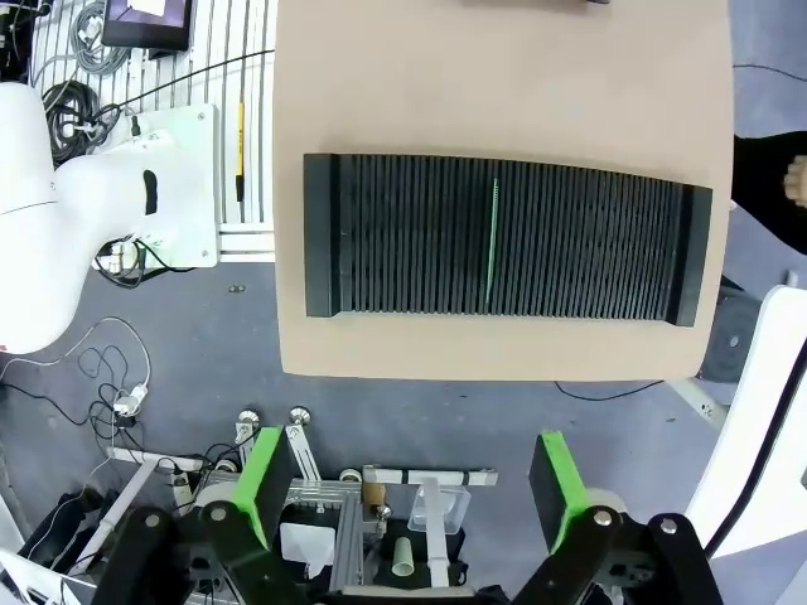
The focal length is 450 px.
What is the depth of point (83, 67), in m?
0.543
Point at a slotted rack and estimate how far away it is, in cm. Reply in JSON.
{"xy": [380, 241], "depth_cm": 49.4}
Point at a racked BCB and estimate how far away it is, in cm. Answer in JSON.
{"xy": [492, 246], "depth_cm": 49.7}
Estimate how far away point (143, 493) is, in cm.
173.8
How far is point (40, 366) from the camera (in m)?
1.566
